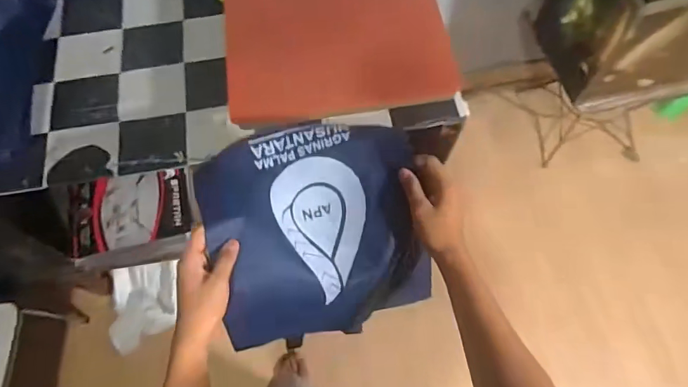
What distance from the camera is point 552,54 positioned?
1288 mm

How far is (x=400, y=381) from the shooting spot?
1487 millimetres

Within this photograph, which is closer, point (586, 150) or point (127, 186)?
point (127, 186)

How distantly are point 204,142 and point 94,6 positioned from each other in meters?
0.63

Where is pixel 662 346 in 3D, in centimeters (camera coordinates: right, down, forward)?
(102.0, 49.1, 140.7)

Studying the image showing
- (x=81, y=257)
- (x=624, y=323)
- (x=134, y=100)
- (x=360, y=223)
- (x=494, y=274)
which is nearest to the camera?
(x=360, y=223)

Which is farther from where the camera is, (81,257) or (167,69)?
(81,257)

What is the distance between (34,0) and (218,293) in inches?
33.67

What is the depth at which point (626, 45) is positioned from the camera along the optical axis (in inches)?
41.22

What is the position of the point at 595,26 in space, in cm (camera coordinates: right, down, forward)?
(63.2, -41.8, 110.2)

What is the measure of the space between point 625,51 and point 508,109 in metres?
0.81

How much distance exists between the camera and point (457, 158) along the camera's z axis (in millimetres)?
1985

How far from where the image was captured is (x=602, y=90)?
4.159ft

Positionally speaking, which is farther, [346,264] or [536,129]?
[536,129]

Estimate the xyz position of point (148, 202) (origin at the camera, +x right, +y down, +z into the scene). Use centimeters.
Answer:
(-55.8, 2.4, 125.1)

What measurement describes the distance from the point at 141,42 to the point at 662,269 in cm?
178.1

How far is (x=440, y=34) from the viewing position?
2.655 feet

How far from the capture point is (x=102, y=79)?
3.136 ft

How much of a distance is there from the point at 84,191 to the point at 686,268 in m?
2.02

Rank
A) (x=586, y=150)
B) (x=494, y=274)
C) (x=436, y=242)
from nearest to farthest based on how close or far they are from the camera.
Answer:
(x=436, y=242)
(x=586, y=150)
(x=494, y=274)

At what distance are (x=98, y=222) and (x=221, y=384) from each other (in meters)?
0.56

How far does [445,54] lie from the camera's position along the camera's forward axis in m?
0.80

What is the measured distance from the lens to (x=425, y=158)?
0.55 m
